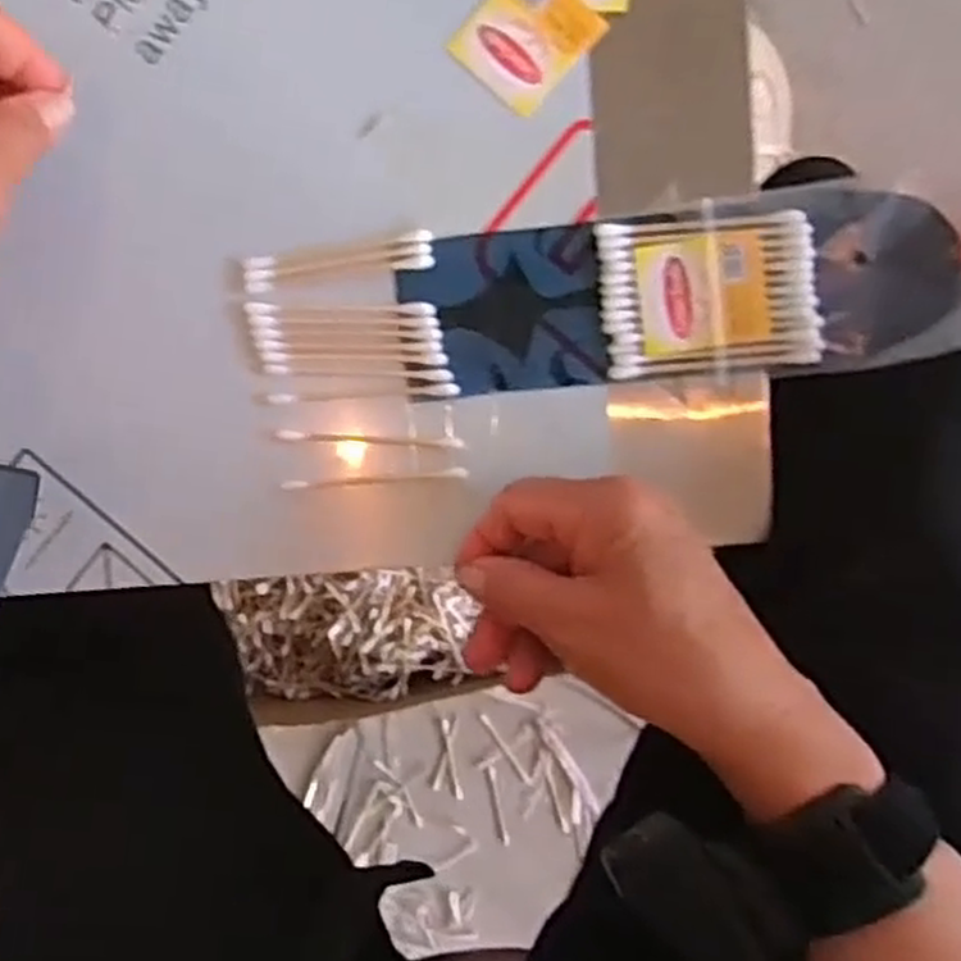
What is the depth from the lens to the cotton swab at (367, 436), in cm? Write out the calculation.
Edge pixels: (272, 431), (459, 441)
True size across the view: about 7.2 cm
Size in pixels = sqrt((459 - 272)^2 + (441 - 431)^2) = 187 px
Focal length: about 1010 px
Depth = focal length * true size / size in pixels = 1010 * 7.2 / 187 = 38.9 cm
